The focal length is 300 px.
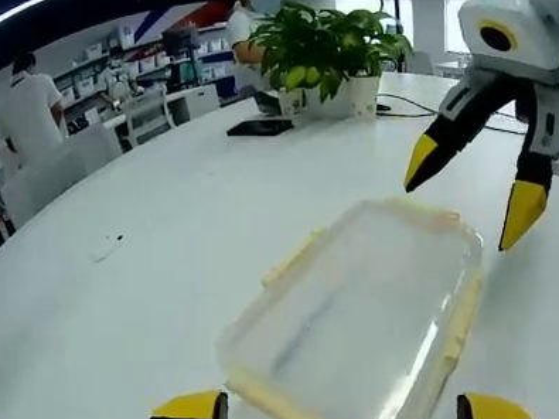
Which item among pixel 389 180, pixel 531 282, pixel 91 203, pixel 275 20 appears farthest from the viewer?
pixel 275 20

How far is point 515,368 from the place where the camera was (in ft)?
0.461

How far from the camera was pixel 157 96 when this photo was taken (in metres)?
2.890

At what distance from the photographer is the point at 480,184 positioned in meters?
0.366

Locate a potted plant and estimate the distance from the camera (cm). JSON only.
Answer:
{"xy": [317, 50], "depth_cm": 63.1}

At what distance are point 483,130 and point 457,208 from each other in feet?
1.359

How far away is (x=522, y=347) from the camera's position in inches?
5.99

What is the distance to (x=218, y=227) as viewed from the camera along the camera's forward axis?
37.5cm

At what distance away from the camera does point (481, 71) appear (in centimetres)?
18.1

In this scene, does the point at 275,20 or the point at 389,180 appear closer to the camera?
the point at 389,180

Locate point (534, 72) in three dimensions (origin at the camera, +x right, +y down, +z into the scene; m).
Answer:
(0.159, -0.104, 0.131)

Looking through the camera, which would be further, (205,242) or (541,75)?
(205,242)

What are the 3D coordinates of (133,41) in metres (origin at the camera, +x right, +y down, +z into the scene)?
(-2.880, -3.197, 4.509)

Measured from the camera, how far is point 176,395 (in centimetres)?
18.6

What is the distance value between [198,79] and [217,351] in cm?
444.6

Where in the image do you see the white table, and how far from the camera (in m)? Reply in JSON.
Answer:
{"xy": [108, 290], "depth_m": 0.312}

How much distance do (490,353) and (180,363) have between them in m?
0.244

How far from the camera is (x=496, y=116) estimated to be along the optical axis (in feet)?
2.284

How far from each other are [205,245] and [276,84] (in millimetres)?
572
